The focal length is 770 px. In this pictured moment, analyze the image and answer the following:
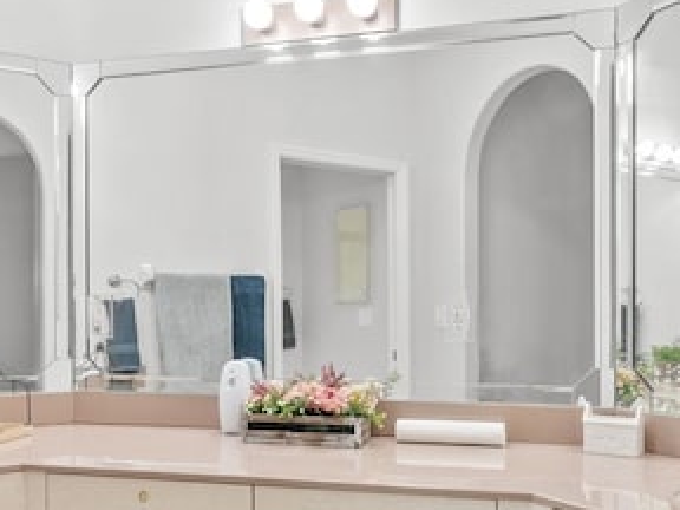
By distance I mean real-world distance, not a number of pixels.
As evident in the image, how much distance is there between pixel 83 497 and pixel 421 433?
85cm

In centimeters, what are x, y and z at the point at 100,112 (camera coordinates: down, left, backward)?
(-44, 76, -248)

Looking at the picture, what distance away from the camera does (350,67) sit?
231cm

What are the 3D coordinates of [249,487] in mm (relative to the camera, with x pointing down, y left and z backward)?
(499, 194, -1604)

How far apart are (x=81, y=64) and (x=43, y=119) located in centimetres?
22

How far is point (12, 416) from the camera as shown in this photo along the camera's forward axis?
2.27 m

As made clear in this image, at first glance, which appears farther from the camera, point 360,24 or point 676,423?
point 360,24

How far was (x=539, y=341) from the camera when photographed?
81.6 inches

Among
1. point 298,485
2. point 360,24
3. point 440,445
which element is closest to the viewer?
point 298,485

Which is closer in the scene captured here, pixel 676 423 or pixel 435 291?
pixel 676 423

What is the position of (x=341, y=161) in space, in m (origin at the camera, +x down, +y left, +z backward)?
(-0.26, 0.00, -2.26)

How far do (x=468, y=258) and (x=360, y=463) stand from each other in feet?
2.29

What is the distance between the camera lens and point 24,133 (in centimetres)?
242

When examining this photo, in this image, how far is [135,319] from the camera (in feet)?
7.80

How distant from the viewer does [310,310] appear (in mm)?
2245

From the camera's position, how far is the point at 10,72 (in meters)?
2.43

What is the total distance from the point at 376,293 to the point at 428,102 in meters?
0.55

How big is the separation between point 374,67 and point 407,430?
1038 millimetres

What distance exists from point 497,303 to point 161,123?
1.16 m

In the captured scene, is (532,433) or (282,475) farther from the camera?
(532,433)

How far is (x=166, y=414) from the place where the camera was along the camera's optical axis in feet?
7.54

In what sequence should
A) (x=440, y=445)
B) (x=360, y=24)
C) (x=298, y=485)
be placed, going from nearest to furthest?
(x=298, y=485) < (x=440, y=445) < (x=360, y=24)

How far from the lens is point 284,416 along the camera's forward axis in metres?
2.02
